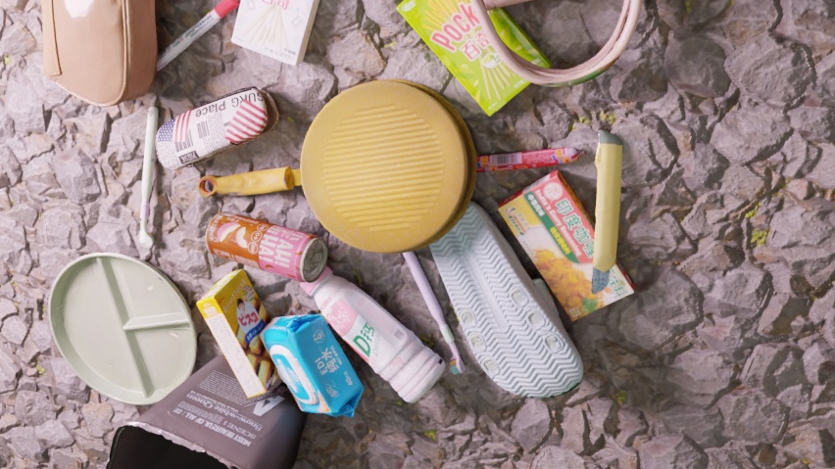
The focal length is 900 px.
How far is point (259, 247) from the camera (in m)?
1.056
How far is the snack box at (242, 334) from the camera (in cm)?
113.2
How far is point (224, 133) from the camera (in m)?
1.031
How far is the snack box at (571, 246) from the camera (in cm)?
99.1
